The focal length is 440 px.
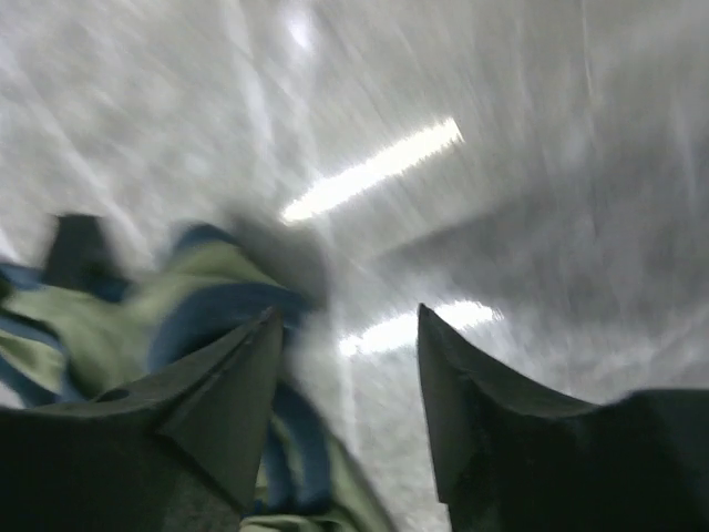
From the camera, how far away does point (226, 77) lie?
18.0cm

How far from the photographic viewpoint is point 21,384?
11.51 inches

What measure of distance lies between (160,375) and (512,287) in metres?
0.119

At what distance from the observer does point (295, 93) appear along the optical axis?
16.9 centimetres

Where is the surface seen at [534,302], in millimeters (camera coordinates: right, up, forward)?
(61, -14, 156)

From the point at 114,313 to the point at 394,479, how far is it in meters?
0.182

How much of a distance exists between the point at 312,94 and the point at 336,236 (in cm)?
5.6

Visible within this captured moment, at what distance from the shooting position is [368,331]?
190 millimetres

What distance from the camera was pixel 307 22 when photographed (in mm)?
159

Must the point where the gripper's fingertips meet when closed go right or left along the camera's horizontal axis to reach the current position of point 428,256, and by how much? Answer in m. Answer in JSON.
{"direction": "right", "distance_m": 0.030}

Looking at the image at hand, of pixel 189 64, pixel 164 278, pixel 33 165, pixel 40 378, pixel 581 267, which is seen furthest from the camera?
pixel 40 378

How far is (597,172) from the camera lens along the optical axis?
0.135m

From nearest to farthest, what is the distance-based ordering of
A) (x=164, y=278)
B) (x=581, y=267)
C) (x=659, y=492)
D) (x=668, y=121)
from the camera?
(x=659, y=492)
(x=668, y=121)
(x=581, y=267)
(x=164, y=278)

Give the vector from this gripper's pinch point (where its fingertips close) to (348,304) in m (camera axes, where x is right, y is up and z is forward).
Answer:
(-0.001, 0.001, 0.040)

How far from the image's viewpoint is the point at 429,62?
146mm

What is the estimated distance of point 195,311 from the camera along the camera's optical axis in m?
0.172

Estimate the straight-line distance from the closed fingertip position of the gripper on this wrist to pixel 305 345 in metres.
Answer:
0.065

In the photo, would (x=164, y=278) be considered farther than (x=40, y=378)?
No

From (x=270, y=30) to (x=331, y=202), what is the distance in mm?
69

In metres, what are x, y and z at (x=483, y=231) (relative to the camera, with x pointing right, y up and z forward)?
(0.043, 0.012, 0.156)

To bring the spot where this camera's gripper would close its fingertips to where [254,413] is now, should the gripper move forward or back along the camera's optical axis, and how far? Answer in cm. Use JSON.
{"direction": "back", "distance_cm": 3.8}

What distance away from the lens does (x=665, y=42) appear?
119 mm

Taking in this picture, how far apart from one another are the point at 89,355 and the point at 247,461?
0.216 m

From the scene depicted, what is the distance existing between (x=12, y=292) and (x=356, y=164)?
0.844 ft

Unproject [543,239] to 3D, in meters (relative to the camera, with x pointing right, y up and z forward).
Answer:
(0.061, 0.008, 0.148)

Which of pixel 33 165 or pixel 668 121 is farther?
pixel 33 165

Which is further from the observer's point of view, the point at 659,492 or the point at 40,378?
the point at 40,378
